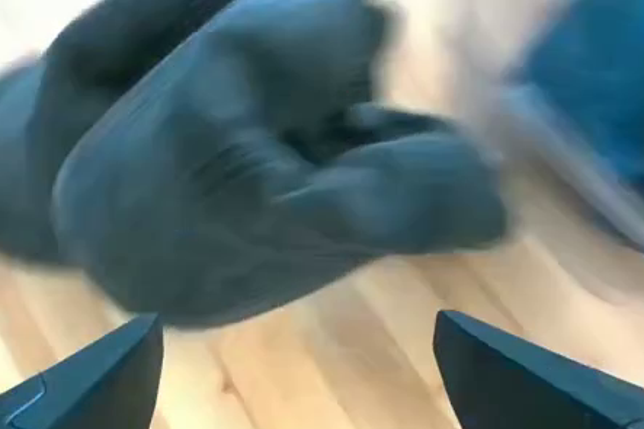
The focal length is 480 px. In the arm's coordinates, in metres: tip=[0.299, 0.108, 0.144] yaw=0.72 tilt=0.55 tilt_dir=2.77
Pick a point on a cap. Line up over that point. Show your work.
Cap: at (237, 186)
Where the gripper would land: (361, 327)
Error right in the image ≈ -0.036 m
Error up in the image ≈ 0.053 m
Image right, in the arm's axes = (cos(yaw), sin(yaw)) = (cos(0.72), sin(0.72)) = (0.752, 0.659)
Image up, in the arm's axes = (-sin(yaw), cos(yaw)) = (-0.659, 0.752)
Move = error right × image right + error up × image up = -0.036 × (0.752, 0.659) + 0.053 × (-0.659, 0.752) = (-0.062, 0.016) m
New position = tip + move = (0.299, 0.108) + (-0.062, 0.016) = (0.237, 0.124) m
Length of the move = √((-0.062)² + 0.016²) = 0.064 m
Already lined up (within 0.02 m)? 0.064 ≥ 0.02, so no
